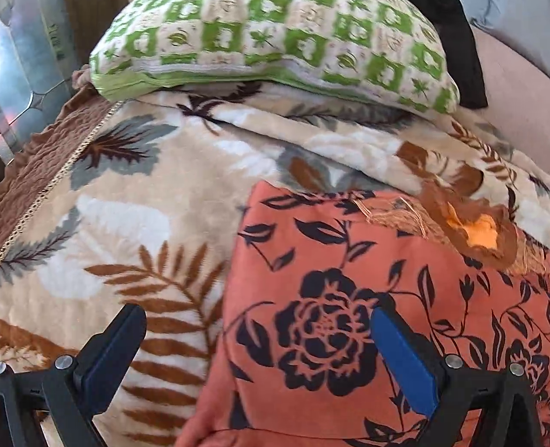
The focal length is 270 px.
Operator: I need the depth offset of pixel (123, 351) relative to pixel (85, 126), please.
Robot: Approximately -0.213 m.
